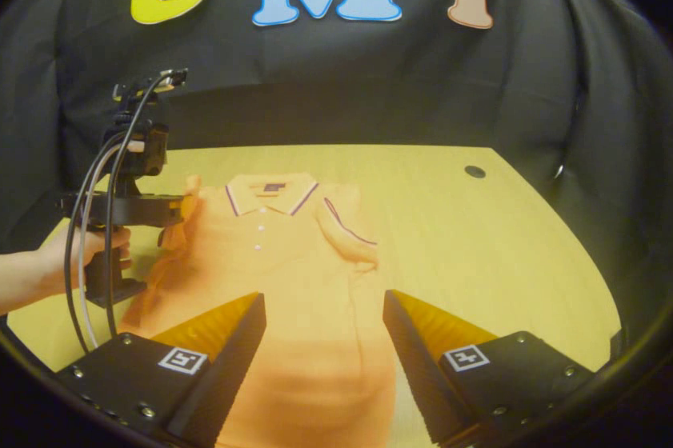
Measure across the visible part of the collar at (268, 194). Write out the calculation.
True span ≈ 14.8 cm
Opposite edges: (228, 196), (310, 193)
Span in pixels = √((310 − 228)² + (196 − 193)²) = 82 px
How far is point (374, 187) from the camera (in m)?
0.476
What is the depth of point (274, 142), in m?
0.643
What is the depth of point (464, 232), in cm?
36.5
